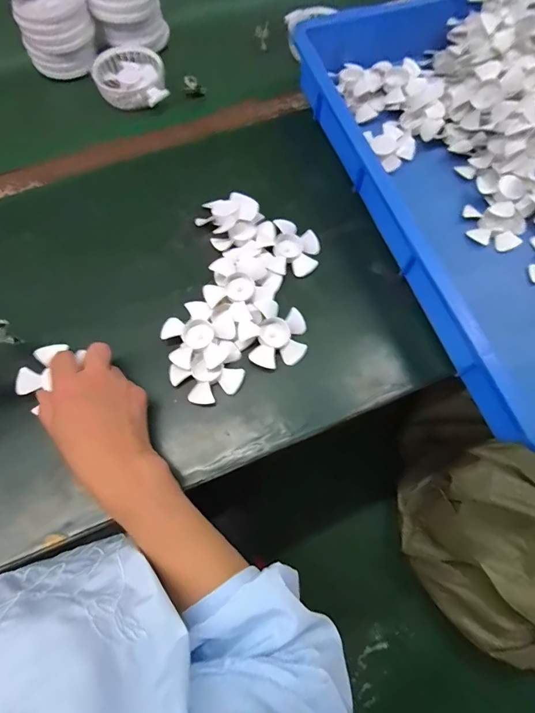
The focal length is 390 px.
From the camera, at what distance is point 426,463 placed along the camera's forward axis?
1017 mm

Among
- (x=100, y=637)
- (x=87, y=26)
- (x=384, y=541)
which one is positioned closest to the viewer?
(x=100, y=637)

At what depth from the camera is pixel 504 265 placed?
0.446 metres

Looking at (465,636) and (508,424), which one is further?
(465,636)

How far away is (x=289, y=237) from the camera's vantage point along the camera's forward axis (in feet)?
1.479

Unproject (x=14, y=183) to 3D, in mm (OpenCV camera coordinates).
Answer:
(-310, -213, 480)

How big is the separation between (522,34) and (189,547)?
679 mm

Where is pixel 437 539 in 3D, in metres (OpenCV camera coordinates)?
(0.400, 0.431, 0.917)

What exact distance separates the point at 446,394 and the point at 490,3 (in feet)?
2.528

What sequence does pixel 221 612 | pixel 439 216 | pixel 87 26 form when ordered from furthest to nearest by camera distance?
1. pixel 87 26
2. pixel 439 216
3. pixel 221 612

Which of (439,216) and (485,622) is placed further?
(485,622)

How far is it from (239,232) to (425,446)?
822 mm

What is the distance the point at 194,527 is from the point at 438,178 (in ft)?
1.575

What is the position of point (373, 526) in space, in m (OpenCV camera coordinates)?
(0.297, 0.474, 1.090)

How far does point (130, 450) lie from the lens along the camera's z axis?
327mm

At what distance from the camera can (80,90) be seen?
1.812 ft

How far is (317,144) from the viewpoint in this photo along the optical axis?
20.46 inches

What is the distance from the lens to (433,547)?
914mm

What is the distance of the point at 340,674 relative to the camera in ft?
1.039

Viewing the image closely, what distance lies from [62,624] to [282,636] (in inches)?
5.89

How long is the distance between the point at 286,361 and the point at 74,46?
0.519m

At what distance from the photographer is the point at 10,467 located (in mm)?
379

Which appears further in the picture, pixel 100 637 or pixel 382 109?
pixel 382 109
